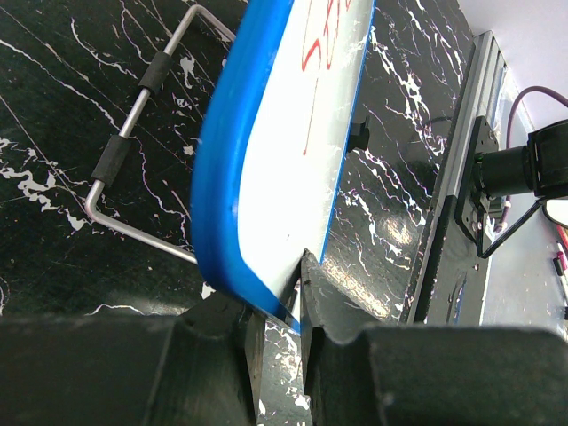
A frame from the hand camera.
**Question:** how far is the spot at pixel (484, 51) from the spot at pixel (13, 193) in real life
Roughly is fine.
**Answer:** Approximately 690 mm.

**Question:** How much further away from here is the spot at pixel (484, 51) than the spot at pixel (13, 193)? Roughly is fine.
**Answer:** Approximately 430 mm.

**Question:** For this image, determine the depth of the spot at pixel (502, 255). Roughly is fine.
**Answer:** Approximately 521 mm.

**Question:** I'm trying to figure out if the spot at pixel (333, 301) or the spot at pixel (43, 286) is closer to the camera. Which?
**Answer:** The spot at pixel (333, 301).

**Question:** Could you estimate how far the spot at pixel (379, 309) is from the camera? Roughly is fine.
**Answer:** Approximately 319 mm.

**Question:** Distance from camera to the spot at pixel (209, 27): does it exceed 100 mm? (yes/no)
**Answer:** Yes.

